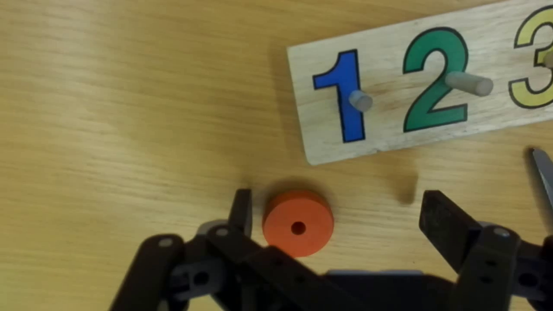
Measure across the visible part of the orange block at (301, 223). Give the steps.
Real size ≈ 3.6 cm
Opposite edges: (262, 223), (334, 223)
Size in pixels = 334 - 262 = 72 px
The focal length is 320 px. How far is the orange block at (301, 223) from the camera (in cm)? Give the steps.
Depth = focal length · real size / size in pixels = 320 · 3.6 / 72 = 16.0 cm
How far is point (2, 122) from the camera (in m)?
0.147
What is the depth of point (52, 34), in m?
0.133
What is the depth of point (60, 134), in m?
0.149
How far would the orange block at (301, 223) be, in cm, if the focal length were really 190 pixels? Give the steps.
Depth = focal length · real size / size in pixels = 190 · 3.6 / 72 = 9.5 cm
